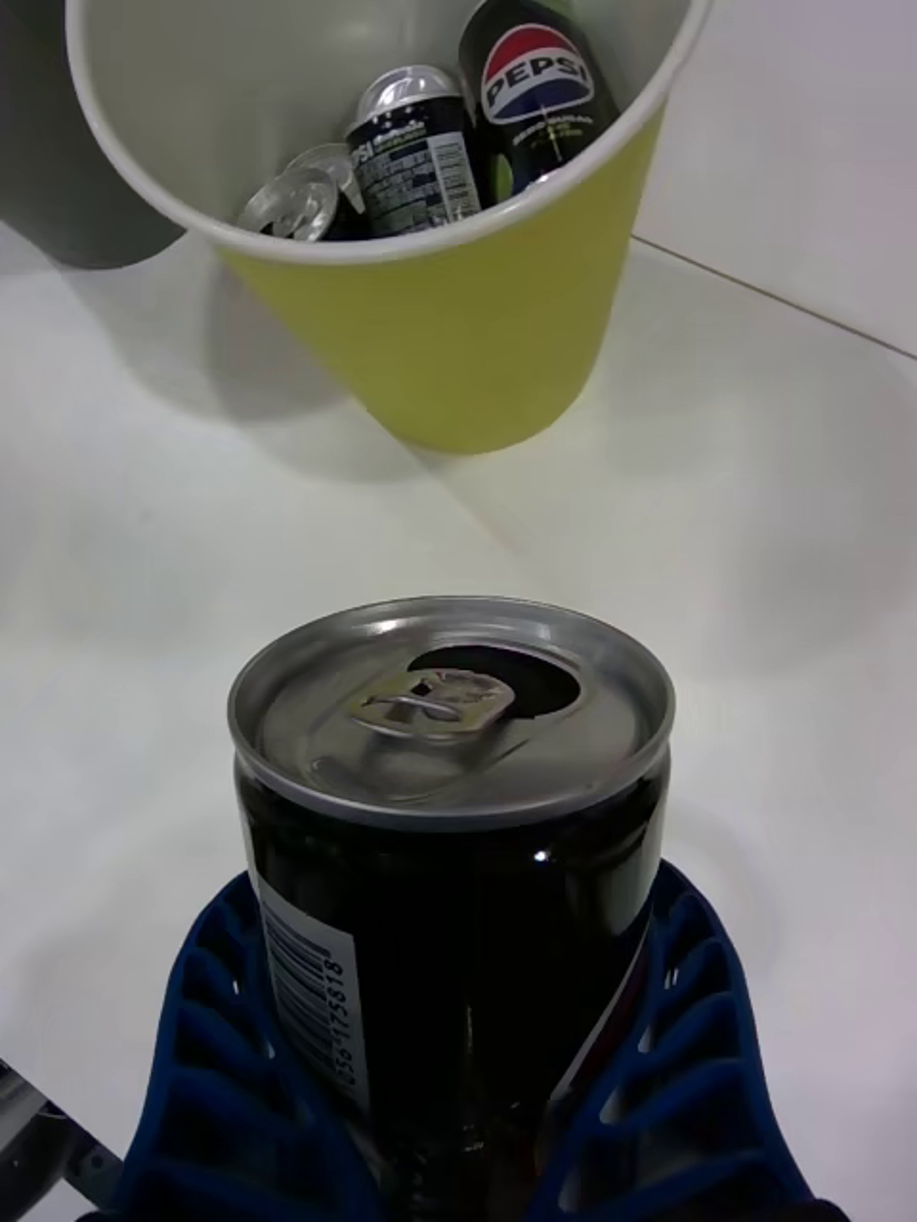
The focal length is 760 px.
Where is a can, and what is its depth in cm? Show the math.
Position in the image: (409, 146)
Edges: (354, 162), (468, 136)
Size in pixels = sqrt((468 - 354)^2 + (162 - 136)^2) = 117 px
True size ≈ 4.6 cm
Depth = focal length * true size / size in pixels = 760 * 4.6 / 117 = 29.9 cm
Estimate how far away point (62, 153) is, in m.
0.40
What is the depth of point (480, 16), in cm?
30.5
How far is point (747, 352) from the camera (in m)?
0.42
